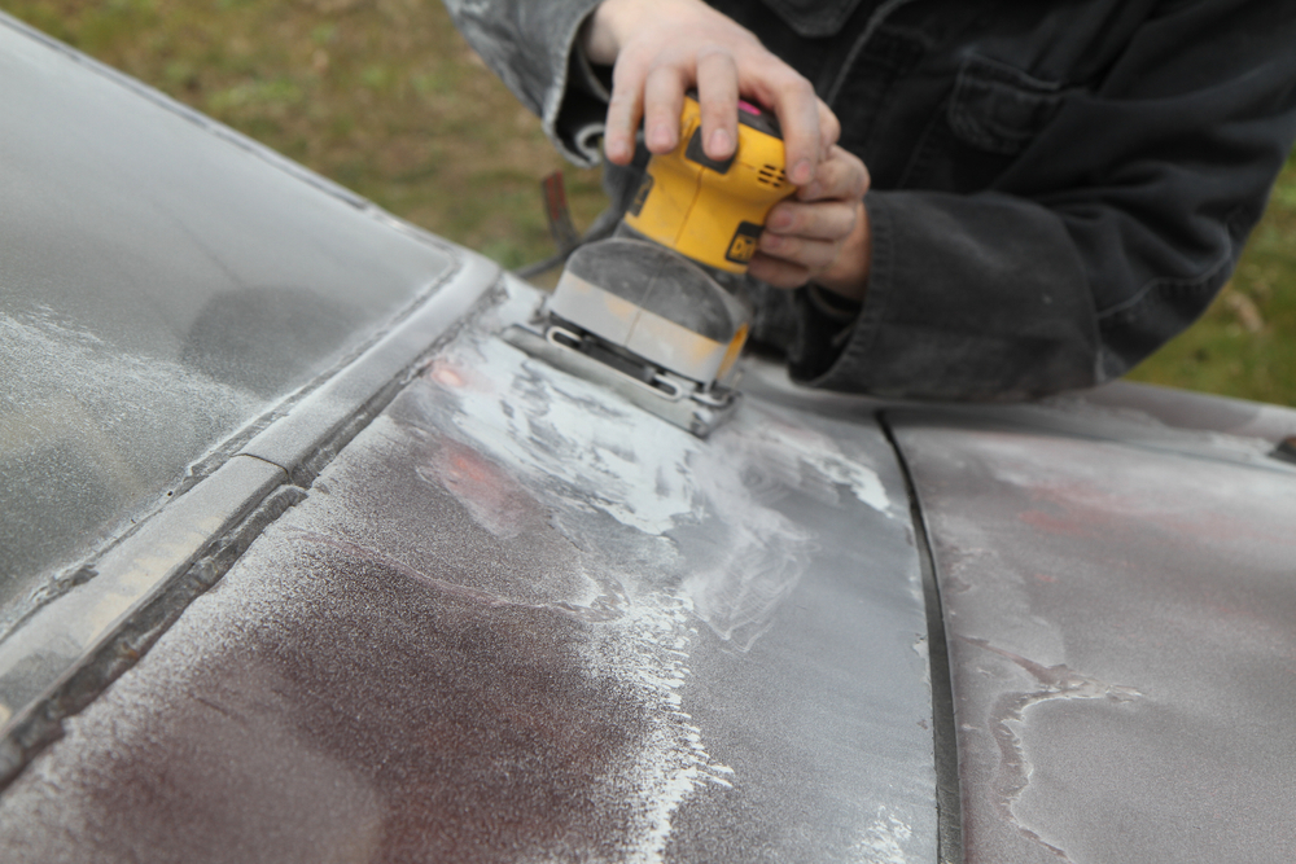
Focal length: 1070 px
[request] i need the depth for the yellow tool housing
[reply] 50.2 centimetres.
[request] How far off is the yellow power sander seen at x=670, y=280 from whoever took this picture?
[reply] 50.7 centimetres.
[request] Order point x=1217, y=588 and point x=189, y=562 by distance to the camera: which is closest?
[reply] Point x=189, y=562.
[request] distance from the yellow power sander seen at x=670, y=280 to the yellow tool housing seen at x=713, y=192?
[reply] 4.6 centimetres.
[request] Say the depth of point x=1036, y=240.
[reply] 63.8 centimetres.
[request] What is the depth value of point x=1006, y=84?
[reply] 68.1 centimetres.
